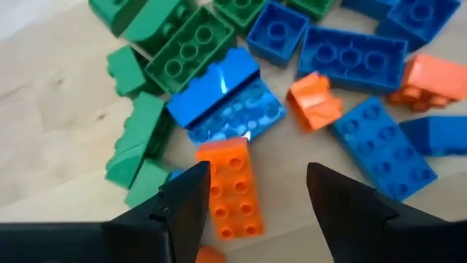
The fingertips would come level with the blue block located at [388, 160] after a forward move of 0.036 m.
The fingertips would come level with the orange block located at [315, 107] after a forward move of 0.044 m.
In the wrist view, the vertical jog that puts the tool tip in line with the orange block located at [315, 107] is 0.022 m up.
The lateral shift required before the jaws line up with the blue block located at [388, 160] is 0.086 m right.
